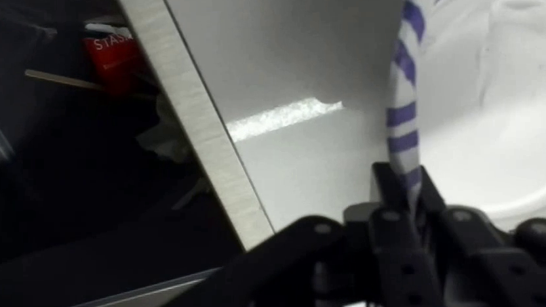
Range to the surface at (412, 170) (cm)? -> Approx. 14.7 cm
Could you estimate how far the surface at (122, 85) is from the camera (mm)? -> Approx. 528 mm
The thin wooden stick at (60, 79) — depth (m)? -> Approx. 0.497 m
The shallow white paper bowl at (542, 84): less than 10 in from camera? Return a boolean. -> True
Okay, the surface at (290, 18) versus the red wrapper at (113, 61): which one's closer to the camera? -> The surface at (290, 18)
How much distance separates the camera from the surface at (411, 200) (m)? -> Approx. 0.141 m
